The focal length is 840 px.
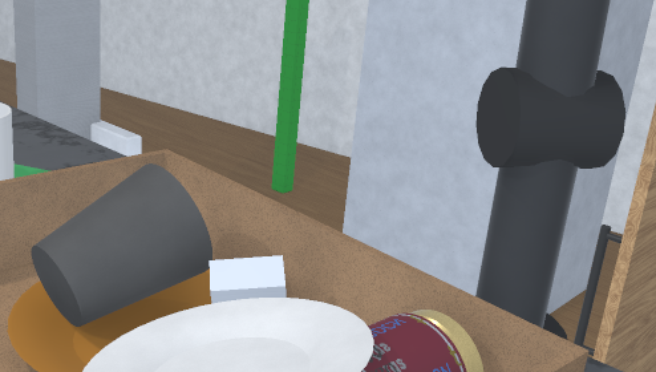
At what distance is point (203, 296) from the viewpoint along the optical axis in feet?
2.02

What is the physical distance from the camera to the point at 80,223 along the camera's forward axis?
1.778 ft

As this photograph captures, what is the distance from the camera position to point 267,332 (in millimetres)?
477

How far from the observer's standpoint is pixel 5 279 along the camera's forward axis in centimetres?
62.3

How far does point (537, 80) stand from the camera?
507 millimetres

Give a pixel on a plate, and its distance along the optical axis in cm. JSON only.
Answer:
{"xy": [225, 366], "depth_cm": 44.5}

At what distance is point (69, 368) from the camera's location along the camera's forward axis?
19.87 inches

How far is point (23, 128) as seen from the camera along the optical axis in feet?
3.23

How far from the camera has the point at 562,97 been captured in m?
0.50

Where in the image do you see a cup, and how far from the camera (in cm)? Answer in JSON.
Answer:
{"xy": [124, 247], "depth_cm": 53.7}
